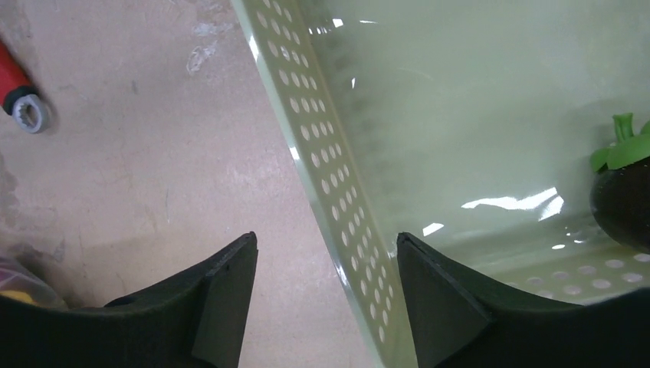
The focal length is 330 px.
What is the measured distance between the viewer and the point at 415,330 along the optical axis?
0.121m

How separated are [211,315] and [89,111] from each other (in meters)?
0.278

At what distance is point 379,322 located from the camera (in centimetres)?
18.7

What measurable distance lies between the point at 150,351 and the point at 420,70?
209 mm

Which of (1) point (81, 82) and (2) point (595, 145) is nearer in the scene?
(2) point (595, 145)

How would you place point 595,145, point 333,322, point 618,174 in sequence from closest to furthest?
point 618,174
point 595,145
point 333,322

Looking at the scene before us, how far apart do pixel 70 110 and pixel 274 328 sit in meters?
0.261

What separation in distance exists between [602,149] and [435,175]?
93 mm

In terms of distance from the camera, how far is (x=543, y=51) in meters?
0.198

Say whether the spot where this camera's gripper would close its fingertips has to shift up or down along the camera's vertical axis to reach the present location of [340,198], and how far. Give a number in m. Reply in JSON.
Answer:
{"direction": "up", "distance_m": 0.020}

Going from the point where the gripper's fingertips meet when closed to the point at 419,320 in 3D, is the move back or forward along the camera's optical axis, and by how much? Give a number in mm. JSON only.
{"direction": "back", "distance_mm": 33}

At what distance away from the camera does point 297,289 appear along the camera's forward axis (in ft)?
0.897

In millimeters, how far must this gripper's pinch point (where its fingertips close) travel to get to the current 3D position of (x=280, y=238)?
125

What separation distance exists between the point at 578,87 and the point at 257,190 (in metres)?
0.225

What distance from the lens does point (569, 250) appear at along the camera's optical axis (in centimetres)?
21.9

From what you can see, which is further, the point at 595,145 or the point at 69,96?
the point at 69,96

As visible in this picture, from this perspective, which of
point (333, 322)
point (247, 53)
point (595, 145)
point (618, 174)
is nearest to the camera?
point (618, 174)

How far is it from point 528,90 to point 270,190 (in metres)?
0.189

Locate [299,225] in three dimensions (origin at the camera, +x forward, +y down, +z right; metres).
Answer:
(0.261, 0.029, -0.025)

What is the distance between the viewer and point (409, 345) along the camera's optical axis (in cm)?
20.9

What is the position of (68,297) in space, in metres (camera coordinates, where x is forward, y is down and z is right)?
(0.336, 0.111, -0.268)

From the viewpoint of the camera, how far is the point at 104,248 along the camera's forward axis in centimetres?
31.1

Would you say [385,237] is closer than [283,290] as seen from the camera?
Yes

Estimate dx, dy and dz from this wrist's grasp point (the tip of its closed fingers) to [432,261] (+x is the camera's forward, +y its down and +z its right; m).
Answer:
(-0.040, -0.003, 0.035)

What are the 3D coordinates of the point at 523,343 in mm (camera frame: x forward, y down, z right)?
(54, 25, 32)

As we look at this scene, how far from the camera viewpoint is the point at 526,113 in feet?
0.679

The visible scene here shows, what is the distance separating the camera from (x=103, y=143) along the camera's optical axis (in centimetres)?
28.7
